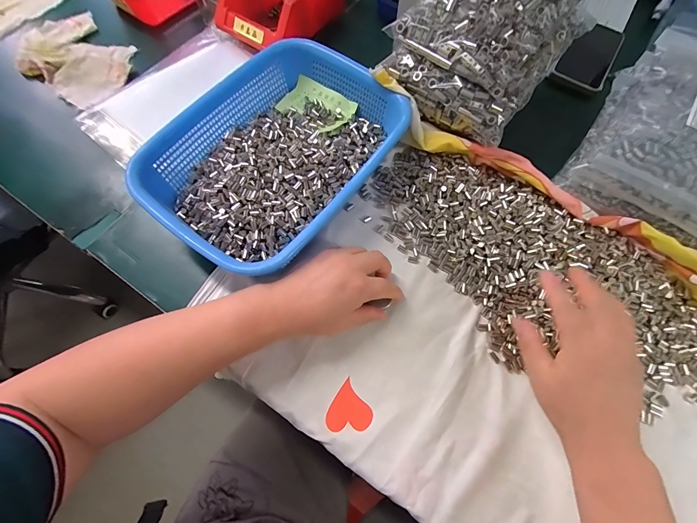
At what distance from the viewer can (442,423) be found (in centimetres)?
31.6

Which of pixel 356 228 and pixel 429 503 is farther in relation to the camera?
pixel 356 228

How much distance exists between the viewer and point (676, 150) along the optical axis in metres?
0.312

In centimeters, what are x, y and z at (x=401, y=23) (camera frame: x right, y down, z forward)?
(5.7, -25.5, 34.9)

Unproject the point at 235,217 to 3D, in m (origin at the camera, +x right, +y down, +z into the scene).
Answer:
(-0.121, -0.047, 0.349)

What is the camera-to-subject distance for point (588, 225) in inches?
14.96

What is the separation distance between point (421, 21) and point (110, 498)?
69.7 cm

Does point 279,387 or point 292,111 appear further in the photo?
point 292,111

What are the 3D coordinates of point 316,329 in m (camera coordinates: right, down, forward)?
(-0.028, 0.060, 0.291)

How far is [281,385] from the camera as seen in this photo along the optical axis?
12.89 inches

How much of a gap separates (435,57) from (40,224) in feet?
2.984

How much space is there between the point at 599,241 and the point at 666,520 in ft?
0.864

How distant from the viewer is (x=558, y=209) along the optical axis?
38.4 centimetres

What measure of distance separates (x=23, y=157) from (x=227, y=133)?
0.300m

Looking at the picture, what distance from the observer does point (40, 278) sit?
1051 millimetres

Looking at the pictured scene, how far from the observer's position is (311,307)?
0.281m

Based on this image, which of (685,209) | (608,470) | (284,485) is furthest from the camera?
(284,485)

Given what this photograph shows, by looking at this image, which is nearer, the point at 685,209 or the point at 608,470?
the point at 608,470

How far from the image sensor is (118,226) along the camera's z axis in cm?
38.9

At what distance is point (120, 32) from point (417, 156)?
0.576 metres

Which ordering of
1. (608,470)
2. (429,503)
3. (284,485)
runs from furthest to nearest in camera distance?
(284,485) > (429,503) > (608,470)

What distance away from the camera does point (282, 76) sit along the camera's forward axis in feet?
1.415

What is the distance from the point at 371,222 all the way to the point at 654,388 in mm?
339
